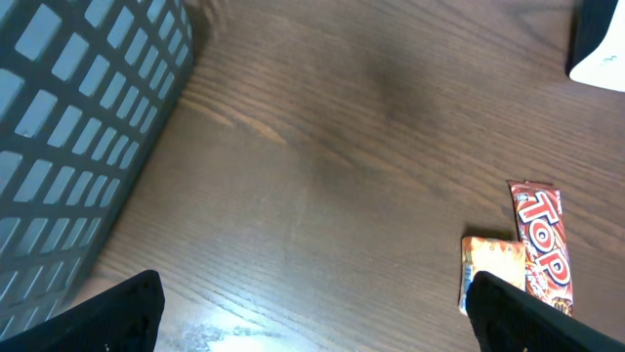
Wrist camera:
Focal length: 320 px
Question: Need the left-right offset of the brown-and-red chocolate bar seen at (534,196) wrt the fingertips. Tell me briefly.
Answer: 23.7 centimetres to the right, more or less.

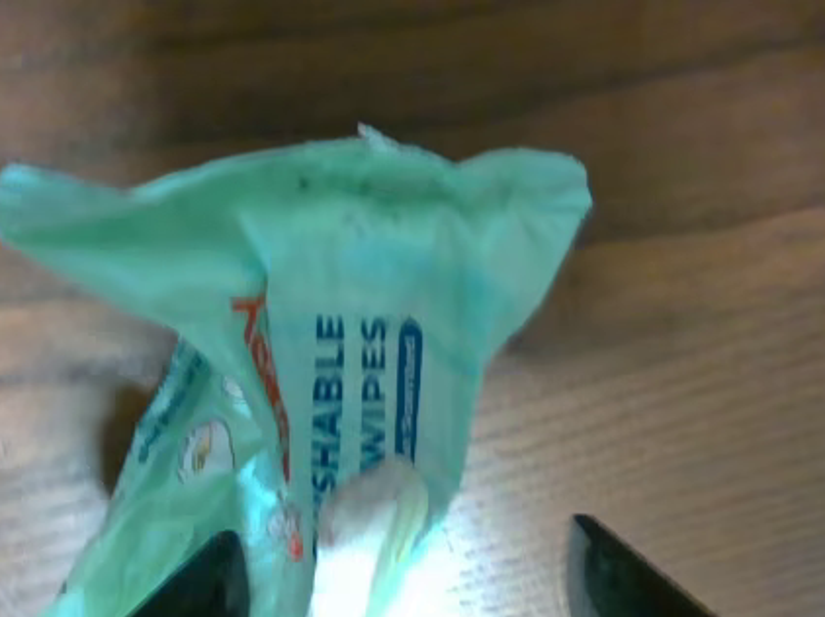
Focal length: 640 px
Question: Need the left-right offset of the pale green packet seen at (343,262) wrt the fingertips. Tell me briefly.
Answer: 0.6 centimetres to the left, more or less.

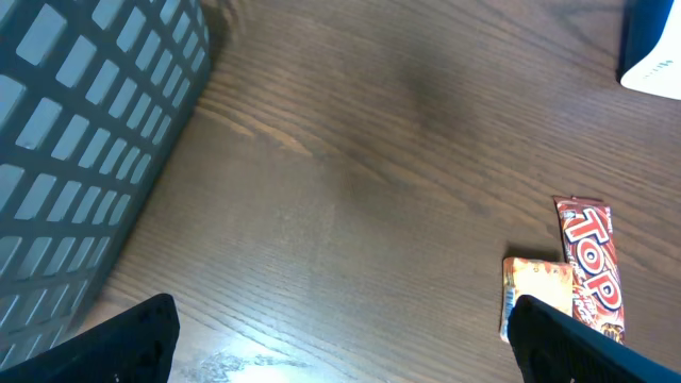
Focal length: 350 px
Question: Need the left-right offset of the brown-and-red chocolate bar seen at (582,212) wrt the fingertips. Tell me briefly.
Answer: 23.7 centimetres to the right, more or less.

